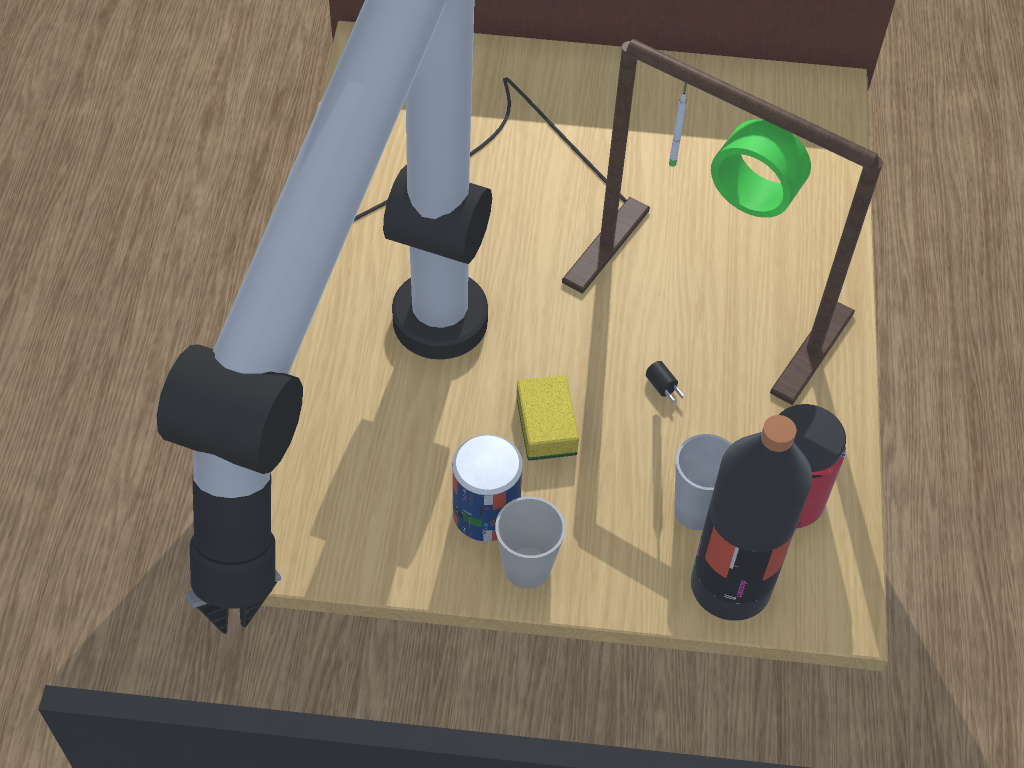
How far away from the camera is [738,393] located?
1818 mm

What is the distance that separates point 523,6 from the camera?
209.4 cm

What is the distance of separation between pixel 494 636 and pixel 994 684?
2.596 ft

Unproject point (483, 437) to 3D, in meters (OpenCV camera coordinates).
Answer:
(-0.030, 0.057, 1.645)

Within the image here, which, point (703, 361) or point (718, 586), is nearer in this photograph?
point (718, 586)

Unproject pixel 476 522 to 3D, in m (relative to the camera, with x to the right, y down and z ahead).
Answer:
(-0.038, 0.148, 1.662)

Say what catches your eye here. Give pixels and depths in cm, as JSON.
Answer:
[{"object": "bottle", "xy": [751, 521], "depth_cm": 148.0}, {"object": "cup", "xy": [701, 471], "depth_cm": 170.6}]

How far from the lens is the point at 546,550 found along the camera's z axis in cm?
167.7

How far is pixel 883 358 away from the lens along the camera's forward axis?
279.8cm

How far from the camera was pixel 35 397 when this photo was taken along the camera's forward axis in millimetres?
2704

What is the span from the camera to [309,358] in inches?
72.04

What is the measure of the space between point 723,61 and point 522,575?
85.4 cm

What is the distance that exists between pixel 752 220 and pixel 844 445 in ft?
1.443

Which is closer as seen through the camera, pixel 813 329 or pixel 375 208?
pixel 813 329

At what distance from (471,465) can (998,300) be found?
1.587m

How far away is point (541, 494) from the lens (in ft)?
5.690

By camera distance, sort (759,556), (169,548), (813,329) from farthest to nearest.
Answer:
(169,548), (813,329), (759,556)

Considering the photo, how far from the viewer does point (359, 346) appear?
1.841 m
